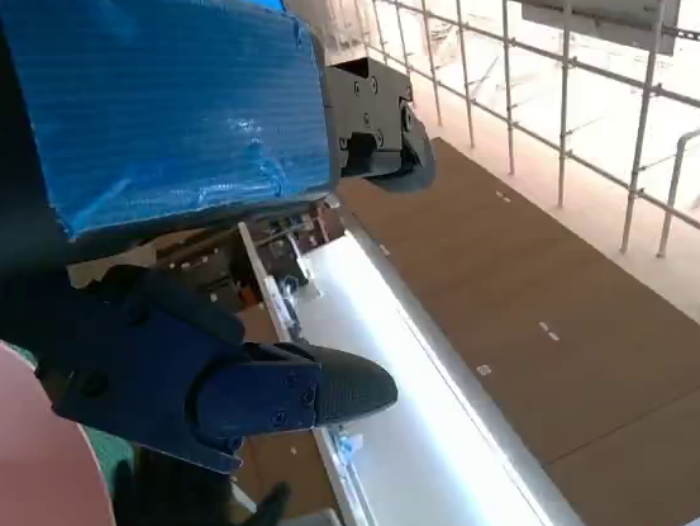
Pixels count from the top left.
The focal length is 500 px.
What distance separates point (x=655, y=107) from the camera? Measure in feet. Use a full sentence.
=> The range from the camera to point (x=655, y=107) is 8.5 ft.
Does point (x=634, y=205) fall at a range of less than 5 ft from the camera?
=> no
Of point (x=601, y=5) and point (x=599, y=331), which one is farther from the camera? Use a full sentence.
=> In this photo, of point (x=599, y=331) and point (x=601, y=5), the more distant one is point (x=601, y=5).
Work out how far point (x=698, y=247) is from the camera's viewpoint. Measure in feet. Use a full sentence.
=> The image puts point (x=698, y=247) at a depth of 8.4 ft.
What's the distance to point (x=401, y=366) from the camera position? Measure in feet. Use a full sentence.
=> Point (x=401, y=366) is at a depth of 8.1 ft.
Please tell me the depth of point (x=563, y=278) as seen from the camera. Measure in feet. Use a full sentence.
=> Looking through the camera, point (x=563, y=278) is about 7.3 ft away.
